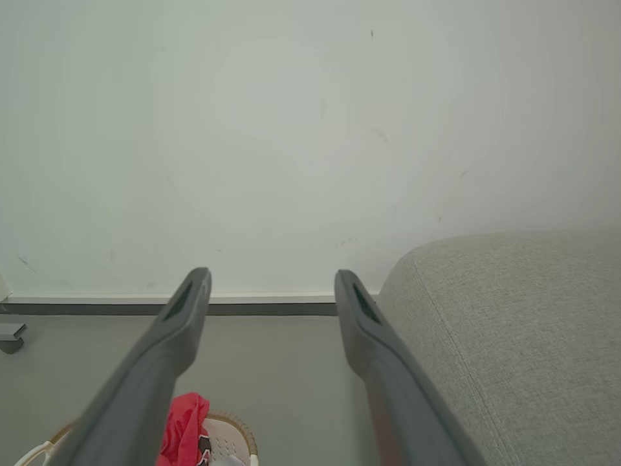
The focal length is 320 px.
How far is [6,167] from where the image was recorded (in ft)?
2.095

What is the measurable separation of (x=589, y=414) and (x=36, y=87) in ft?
2.955

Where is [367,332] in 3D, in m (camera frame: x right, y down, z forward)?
(0.015, 0.026, 0.082)

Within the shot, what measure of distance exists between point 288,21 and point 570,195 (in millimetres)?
621

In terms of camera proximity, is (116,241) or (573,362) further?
(116,241)

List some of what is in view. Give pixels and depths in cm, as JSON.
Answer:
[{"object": "clothing", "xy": [184, 424], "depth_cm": 39.4}]

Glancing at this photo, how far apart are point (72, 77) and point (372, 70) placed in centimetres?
55.1

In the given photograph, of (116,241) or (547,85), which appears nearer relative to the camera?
(547,85)

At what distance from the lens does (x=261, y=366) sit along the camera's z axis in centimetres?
66.5

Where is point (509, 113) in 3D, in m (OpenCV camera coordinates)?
(0.345, -0.207, 0.594)

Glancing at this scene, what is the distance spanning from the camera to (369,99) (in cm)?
58.6

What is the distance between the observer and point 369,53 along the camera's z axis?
554mm

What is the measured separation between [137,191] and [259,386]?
0.492 meters

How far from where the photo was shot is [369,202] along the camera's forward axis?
672 millimetres

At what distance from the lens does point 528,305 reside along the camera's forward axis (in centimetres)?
30.0

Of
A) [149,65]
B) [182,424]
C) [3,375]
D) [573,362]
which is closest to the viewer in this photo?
[573,362]

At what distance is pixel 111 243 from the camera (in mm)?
722

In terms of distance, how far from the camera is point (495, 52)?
21.76 inches
